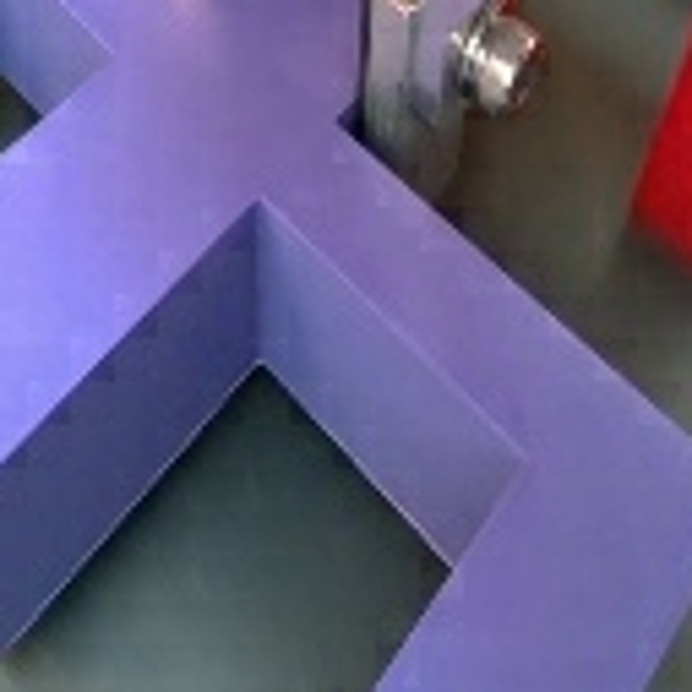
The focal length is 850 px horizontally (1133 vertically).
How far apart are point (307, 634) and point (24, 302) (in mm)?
54

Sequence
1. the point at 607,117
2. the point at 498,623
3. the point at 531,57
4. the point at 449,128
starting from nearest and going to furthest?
the point at 498,623
the point at 531,57
the point at 449,128
the point at 607,117

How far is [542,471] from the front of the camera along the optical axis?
0.346 ft

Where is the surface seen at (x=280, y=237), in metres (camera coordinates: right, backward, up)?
(-0.010, -0.122, 0.012)

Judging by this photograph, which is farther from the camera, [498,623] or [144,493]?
[144,493]

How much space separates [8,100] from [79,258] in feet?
0.232

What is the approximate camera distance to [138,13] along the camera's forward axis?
13.7 centimetres

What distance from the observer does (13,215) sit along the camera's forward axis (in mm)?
116

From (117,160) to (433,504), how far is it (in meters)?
0.060

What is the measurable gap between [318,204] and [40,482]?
47mm

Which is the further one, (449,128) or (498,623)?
(449,128)

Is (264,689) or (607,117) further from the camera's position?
(607,117)

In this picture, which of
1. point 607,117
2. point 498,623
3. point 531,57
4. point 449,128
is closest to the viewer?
point 498,623

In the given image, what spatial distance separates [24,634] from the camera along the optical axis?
123mm

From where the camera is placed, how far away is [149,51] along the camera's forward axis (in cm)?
13.2

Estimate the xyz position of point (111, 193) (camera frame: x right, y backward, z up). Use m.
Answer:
(-0.034, -0.119, 0.016)

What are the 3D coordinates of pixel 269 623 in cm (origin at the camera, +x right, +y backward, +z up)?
(-1.1, -12.7, -3.1)

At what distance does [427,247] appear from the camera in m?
0.119

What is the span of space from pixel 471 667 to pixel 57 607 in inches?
2.54

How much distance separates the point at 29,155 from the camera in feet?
0.396

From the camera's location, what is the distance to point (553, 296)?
15.6 centimetres

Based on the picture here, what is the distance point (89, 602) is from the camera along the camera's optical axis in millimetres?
126

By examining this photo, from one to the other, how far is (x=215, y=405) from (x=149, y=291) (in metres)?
0.026
